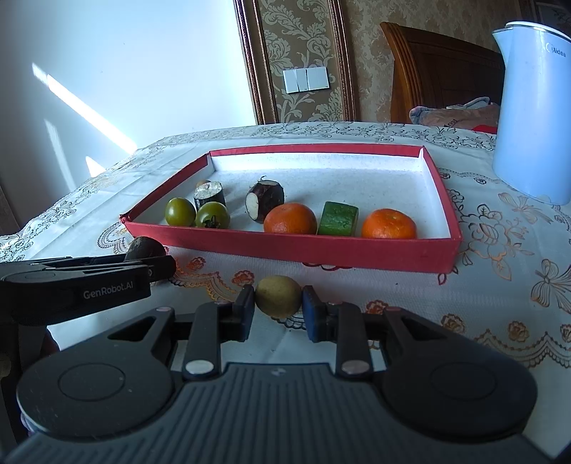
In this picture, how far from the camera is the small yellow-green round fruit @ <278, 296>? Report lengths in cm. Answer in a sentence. The distance from the camera to the small yellow-green round fruit @ <278, 296> comes out to 13.4cm.
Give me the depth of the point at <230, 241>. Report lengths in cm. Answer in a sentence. The z-distance from the camera to the point at <230, 241> is 21.7cm.
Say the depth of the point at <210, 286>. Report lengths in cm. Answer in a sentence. The distance from the camera to the point at <210, 286> comes out to 20.6cm.
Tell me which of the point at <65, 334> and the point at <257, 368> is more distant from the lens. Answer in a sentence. Of the two, the point at <65, 334> and the point at <257, 368>, the farther is the point at <65, 334>.
